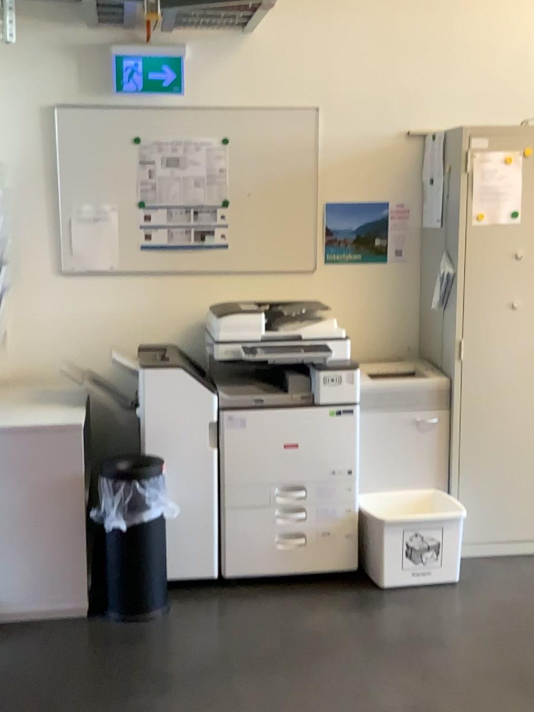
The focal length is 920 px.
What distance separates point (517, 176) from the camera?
399 centimetres

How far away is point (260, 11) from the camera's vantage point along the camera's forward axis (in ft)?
11.9

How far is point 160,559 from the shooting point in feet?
11.8

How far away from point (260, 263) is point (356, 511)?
1.27m

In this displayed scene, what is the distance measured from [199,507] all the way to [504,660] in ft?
4.31

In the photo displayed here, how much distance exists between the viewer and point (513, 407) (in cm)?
414

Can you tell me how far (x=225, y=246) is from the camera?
4342 millimetres

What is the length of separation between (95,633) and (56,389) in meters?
1.09

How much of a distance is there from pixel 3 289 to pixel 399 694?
8.10 ft

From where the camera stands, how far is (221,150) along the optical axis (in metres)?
4.25

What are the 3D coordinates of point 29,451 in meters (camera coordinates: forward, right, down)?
(3.46, -0.89, 0.36)

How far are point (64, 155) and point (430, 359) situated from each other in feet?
6.26

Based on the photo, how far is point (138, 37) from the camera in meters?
4.19

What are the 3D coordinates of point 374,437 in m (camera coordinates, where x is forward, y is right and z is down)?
(4.06, 0.47, 0.36)

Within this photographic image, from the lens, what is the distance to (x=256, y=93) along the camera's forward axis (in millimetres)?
4257

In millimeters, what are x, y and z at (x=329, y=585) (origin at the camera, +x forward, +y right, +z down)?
(3904, 267, 971)

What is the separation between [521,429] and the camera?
13.7 feet

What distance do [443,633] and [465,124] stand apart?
7.61 feet
